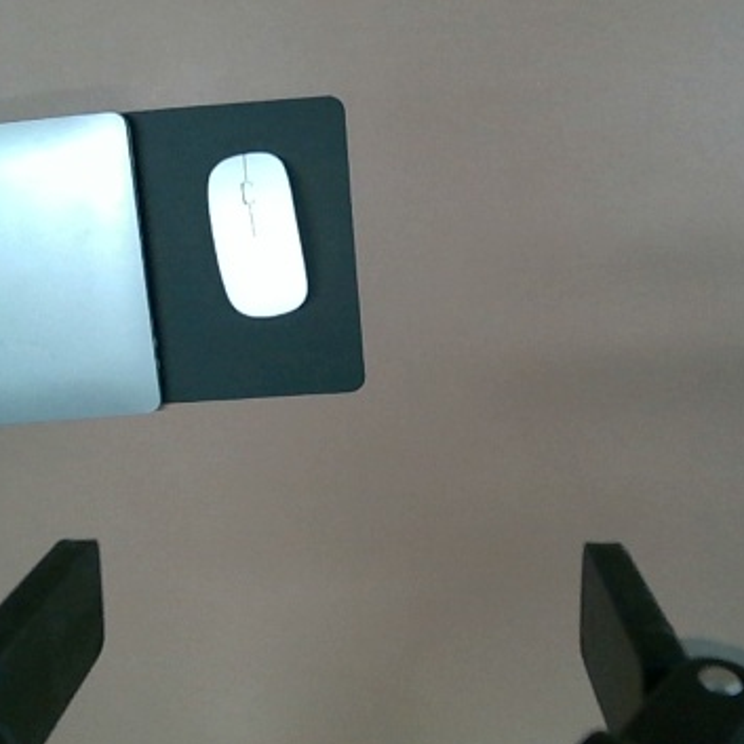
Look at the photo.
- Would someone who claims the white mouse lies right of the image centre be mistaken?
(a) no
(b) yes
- b
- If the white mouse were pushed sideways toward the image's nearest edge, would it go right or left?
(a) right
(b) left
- b
